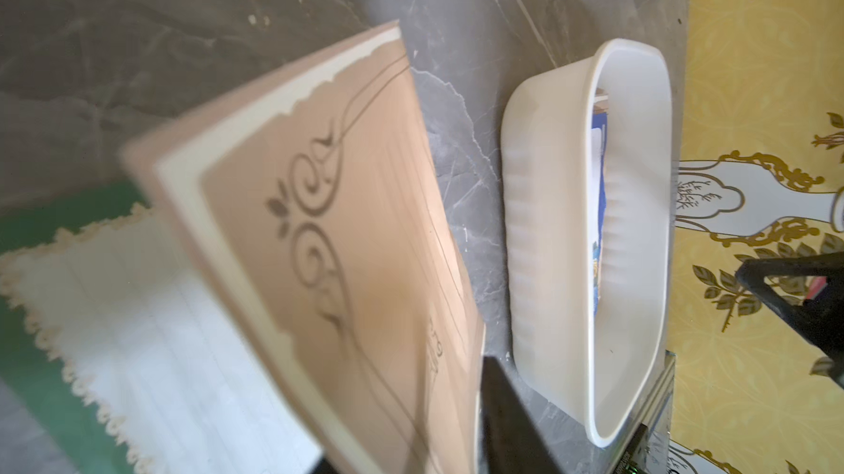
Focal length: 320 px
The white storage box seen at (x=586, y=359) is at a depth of 179 millimeters.
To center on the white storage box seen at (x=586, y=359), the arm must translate right.
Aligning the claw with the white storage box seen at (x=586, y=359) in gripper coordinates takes 87 millimeters right and 70 millimeters down.
